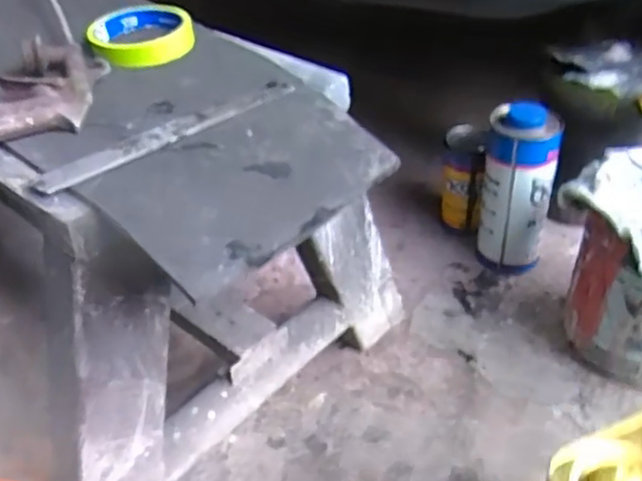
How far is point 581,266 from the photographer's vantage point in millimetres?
702

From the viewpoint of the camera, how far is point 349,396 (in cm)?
71.8

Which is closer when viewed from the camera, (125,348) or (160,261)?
(160,261)

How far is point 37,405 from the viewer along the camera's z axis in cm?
71.1

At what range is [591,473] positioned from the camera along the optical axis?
0.355 metres

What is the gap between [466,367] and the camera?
736 mm

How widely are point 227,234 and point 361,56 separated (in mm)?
671

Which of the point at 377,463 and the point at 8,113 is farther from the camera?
the point at 377,463

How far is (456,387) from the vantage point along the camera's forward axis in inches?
28.19

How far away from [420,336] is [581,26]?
1.570 feet

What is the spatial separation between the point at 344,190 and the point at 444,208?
0.493 m

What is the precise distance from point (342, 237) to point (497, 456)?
0.872ft

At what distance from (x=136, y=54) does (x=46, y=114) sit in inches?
4.71

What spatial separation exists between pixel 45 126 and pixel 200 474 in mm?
354

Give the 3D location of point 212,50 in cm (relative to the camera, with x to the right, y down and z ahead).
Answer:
(-9.8, -17.2, 62.5)

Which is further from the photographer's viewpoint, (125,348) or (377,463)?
(377,463)

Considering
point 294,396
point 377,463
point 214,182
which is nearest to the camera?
point 214,182

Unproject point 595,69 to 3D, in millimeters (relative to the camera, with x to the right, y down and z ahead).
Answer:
(321, -200, 773)

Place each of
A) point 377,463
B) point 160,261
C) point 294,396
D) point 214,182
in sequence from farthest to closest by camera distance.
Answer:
1. point 294,396
2. point 377,463
3. point 214,182
4. point 160,261

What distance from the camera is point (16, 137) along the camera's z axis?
1.594 ft

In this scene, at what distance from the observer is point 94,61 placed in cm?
58.8

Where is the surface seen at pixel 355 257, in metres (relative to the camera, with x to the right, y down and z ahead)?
(0.036, 0.017, 0.678)

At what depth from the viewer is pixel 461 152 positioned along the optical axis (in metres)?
0.861
